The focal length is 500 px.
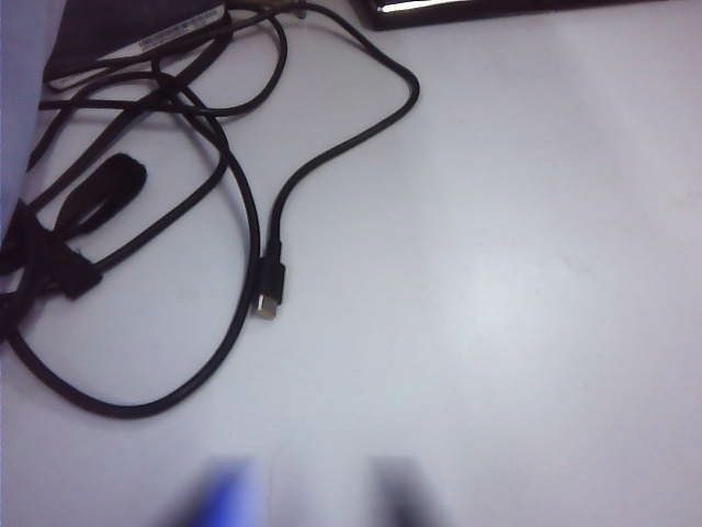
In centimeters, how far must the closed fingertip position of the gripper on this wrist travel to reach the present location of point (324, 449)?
5.9

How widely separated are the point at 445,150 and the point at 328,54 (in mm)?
104

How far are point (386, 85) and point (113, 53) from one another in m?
0.15

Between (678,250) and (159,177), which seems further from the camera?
(159,177)

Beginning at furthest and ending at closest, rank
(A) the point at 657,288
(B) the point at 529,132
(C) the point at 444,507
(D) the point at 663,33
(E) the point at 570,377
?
1. (D) the point at 663,33
2. (B) the point at 529,132
3. (A) the point at 657,288
4. (E) the point at 570,377
5. (C) the point at 444,507

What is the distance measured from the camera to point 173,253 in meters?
0.20

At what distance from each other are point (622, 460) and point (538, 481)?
27 millimetres

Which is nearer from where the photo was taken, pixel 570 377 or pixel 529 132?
pixel 570 377

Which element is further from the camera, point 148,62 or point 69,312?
point 148,62

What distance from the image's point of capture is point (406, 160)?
23.4cm

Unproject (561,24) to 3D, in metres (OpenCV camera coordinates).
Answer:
(0.125, -0.150, 0.312)

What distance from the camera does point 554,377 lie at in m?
0.17

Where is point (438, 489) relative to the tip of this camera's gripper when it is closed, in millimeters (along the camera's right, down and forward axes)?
(32, 27, 49)

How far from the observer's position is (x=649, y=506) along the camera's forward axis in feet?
0.46

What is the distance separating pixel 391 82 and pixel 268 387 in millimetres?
184

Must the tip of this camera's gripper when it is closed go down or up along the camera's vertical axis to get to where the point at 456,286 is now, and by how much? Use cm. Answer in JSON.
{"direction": "up", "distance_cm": 3.0}

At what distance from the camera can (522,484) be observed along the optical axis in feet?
0.48

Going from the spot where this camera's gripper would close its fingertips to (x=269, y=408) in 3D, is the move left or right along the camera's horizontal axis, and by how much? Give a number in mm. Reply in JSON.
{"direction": "left", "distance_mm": 20}

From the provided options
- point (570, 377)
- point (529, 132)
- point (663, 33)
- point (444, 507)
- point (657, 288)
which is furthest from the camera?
point (663, 33)

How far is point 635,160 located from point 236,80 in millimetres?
207

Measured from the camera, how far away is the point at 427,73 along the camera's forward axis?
0.28 m

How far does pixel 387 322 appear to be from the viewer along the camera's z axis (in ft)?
0.59

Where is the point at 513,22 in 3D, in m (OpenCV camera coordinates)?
(0.096, -0.152, 0.313)

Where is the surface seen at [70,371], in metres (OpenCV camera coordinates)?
(-0.096, 0.035, 0.166)

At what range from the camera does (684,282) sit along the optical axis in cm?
19.0

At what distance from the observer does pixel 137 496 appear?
5.60 inches

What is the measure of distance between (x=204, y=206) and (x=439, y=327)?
0.369ft
